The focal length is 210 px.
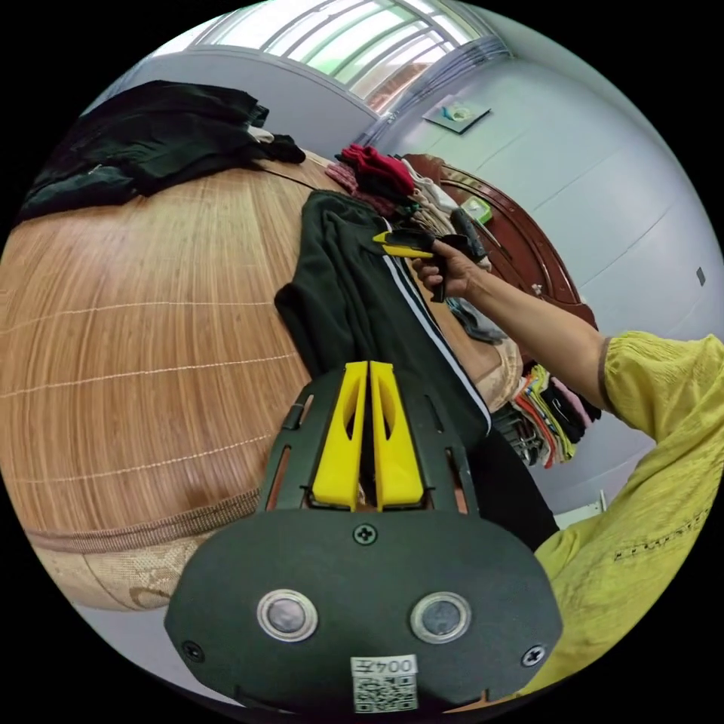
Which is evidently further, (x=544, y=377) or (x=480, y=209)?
(x=480, y=209)

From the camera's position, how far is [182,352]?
156mm

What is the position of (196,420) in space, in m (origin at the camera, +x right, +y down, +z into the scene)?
(-0.139, 0.041, 0.141)

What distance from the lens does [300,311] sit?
0.23m

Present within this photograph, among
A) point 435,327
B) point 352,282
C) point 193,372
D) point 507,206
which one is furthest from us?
point 507,206

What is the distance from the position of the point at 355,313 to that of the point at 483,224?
5.273ft

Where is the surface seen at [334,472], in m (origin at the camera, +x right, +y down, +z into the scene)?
(-0.010, 0.035, 0.068)

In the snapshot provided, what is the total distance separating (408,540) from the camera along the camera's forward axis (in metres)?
0.04

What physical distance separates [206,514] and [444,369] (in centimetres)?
39.0

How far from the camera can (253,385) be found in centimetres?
19.1

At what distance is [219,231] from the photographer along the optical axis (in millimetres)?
251

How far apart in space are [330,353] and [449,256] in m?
0.26

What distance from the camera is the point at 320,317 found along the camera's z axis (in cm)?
23.0

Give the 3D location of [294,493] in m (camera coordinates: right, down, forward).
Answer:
(-0.023, 0.040, 0.060)

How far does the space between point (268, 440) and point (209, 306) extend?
0.16m

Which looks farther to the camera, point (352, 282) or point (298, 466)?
point (352, 282)

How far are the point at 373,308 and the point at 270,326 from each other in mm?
156

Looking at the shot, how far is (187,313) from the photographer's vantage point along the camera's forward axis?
0.17 m

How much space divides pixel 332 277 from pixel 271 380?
182mm

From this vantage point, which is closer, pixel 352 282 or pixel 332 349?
pixel 332 349

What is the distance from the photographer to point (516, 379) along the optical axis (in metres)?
0.97

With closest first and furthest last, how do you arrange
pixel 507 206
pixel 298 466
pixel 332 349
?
pixel 298 466, pixel 332 349, pixel 507 206

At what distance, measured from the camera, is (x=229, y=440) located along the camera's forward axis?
0.15 metres
